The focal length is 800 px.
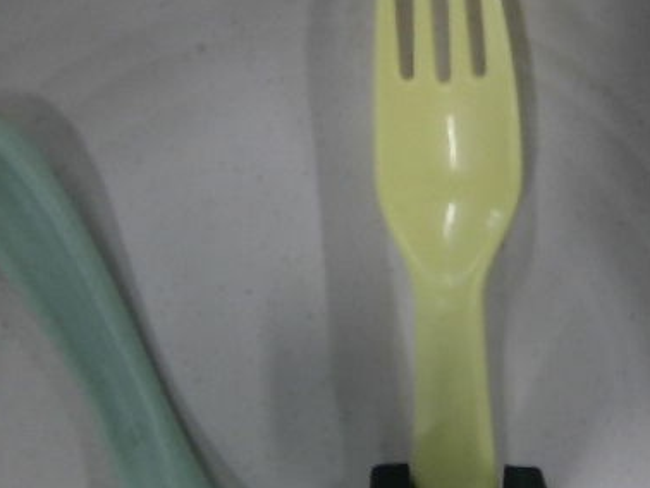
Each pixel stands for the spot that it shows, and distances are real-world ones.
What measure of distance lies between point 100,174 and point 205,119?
0.021 m

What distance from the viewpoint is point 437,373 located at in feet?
0.497

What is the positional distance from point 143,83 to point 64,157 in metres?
0.019

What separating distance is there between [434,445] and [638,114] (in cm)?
7.3

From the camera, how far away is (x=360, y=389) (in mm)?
157

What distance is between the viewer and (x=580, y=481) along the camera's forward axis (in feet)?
0.526

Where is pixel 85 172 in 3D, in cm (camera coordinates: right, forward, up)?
(-4.2, 14.6, 1.3)

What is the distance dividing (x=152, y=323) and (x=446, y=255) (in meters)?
0.057

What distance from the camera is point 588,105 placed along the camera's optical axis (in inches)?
5.62

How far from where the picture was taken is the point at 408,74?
0.463ft

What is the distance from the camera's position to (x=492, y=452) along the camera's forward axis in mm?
151

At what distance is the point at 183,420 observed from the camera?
0.157m

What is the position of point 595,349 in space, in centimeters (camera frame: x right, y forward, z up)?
(5.4, 15.5, -2.1)

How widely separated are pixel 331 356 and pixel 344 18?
63mm

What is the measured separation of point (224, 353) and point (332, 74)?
2.22 inches

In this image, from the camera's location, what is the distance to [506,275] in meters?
0.153

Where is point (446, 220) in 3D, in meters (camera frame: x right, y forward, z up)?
(0.022, 0.146, 0.004)

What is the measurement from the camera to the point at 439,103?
0.465ft
